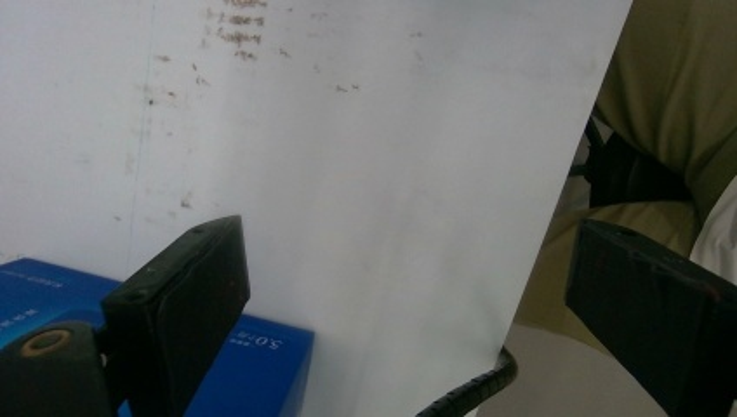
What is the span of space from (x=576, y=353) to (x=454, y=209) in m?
0.472

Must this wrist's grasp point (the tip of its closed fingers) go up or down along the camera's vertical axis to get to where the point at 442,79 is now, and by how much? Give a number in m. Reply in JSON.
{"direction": "up", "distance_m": 0.093}

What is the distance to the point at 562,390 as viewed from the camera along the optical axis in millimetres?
618

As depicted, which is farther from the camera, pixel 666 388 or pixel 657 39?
pixel 657 39

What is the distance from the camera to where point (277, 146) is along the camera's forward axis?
0.266 m

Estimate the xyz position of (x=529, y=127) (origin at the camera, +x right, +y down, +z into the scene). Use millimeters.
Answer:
(106, -54, 249)

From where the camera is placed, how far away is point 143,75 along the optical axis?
0.864 ft

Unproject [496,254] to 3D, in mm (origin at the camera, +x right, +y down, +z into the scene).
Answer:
(91, 32, 269)

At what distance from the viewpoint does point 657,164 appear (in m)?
0.431

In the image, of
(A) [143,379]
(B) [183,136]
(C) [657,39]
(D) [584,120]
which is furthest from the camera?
(C) [657,39]

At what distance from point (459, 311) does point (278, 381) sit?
135mm

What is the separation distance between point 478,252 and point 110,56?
29.5cm

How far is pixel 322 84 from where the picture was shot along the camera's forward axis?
0.254 metres

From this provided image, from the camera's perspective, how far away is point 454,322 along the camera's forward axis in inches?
11.12

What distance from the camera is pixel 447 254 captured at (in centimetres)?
27.2

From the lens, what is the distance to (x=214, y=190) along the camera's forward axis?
27.7 centimetres

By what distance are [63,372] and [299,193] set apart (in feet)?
0.734

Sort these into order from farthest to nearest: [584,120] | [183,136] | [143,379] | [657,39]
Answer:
[657,39], [183,136], [584,120], [143,379]

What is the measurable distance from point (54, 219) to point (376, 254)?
25.4 centimetres

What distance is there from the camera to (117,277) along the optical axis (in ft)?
0.981

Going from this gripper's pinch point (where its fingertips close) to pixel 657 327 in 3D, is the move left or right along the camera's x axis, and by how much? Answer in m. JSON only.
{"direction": "right", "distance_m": 0.043}

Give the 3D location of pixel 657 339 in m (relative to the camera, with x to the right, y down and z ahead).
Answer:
(0.053, 0.024, 0.069)

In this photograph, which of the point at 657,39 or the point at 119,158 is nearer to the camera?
the point at 119,158

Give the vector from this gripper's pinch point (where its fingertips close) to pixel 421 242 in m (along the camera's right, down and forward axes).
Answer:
(0.028, 0.016, 0.158)

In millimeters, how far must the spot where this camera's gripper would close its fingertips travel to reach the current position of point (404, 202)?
154

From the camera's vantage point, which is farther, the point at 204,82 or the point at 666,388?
the point at 204,82

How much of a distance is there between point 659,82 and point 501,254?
24.5 centimetres
